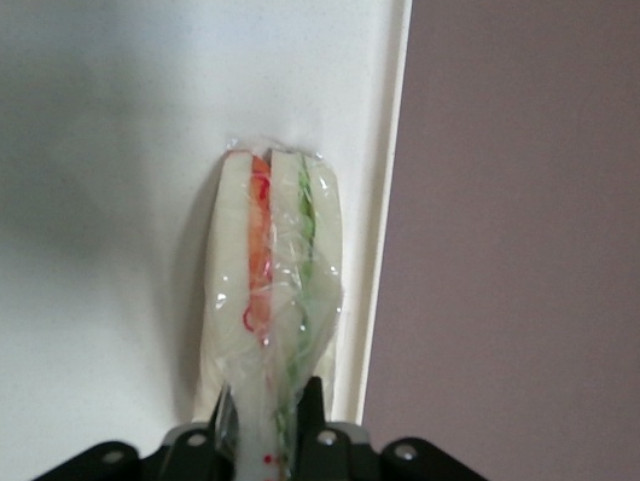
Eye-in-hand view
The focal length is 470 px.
The distance between the lens and the sandwich located at (271,280) is 15 centimeters.
As the crow flies, the sandwich located at (271,280) to pixel (574,426) is 24 centimeters.
From the lens, the tray located at (59,226) is about 19 centimeters away.
Checking pixel (266,265) against pixel (326,132), the farther from the camera turns out to be pixel (326,132).
The camera is separated from pixel (513,36) by 22 centimeters.
The camera is separated from pixel (534,342) by 27 centimeters.
Pixel (574,426) is at a depth of 29 centimeters.
